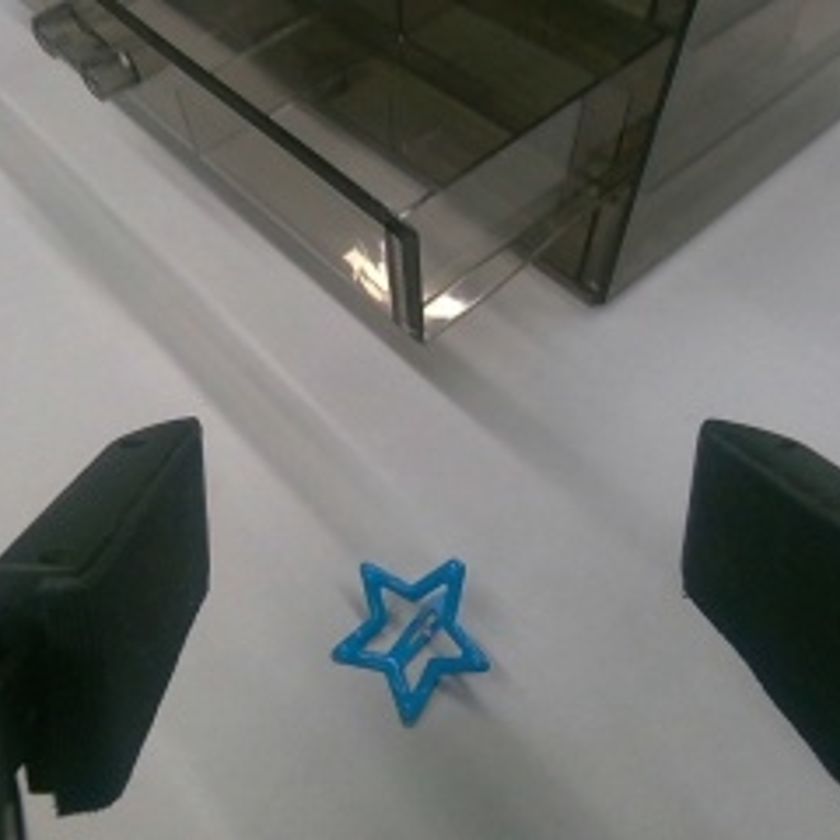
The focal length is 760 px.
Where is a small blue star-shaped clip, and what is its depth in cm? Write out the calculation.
Pixel: (390, 659)
Endpoints: (337, 646), (470, 640)
Size in the image = √((470 - 337)² + (646 - 640)²) = 133 px
True size ≈ 2.6 cm
Distance from the camera = focal length · true size / size in the image = 760 · 2.6 / 133 = 14.9 cm
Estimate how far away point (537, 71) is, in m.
0.170
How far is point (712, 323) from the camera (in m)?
0.193
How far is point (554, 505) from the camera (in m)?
0.167
